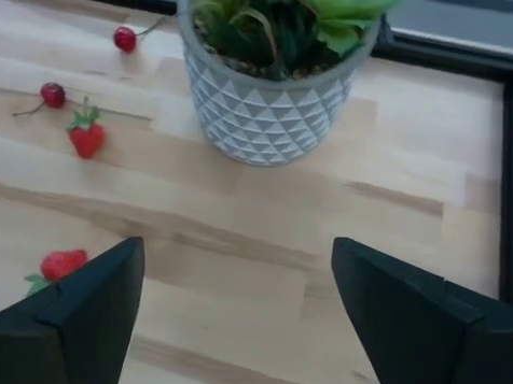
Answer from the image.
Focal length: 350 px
Question: Tell me whether the red toy strawberry at (85,133) is left or right of the end effector.
Answer: left

Question: Tell me the gap between the fingertips and the white-potted plant. Answer in mm. Number only.
Answer: 133

Question: Is the red toy strawberry at (85,133) beyond where the jaws end up after a 300 millimetres advance along their pointing direction? True or false?
Answer: false

